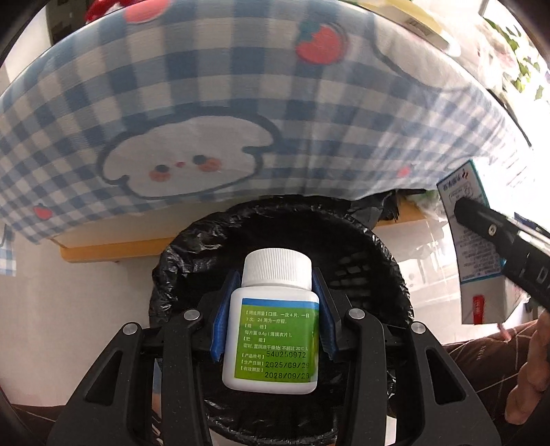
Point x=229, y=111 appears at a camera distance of 3.8in.
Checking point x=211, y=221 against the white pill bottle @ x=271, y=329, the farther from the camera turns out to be point x=211, y=221.
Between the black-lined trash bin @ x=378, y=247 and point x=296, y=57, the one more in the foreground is point x=296, y=57.
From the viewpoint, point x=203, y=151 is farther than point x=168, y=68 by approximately 2.1in.
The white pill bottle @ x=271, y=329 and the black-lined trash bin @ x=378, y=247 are 7.6in apart.
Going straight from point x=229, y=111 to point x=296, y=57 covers 1.7in.
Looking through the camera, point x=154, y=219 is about 9.2in away.
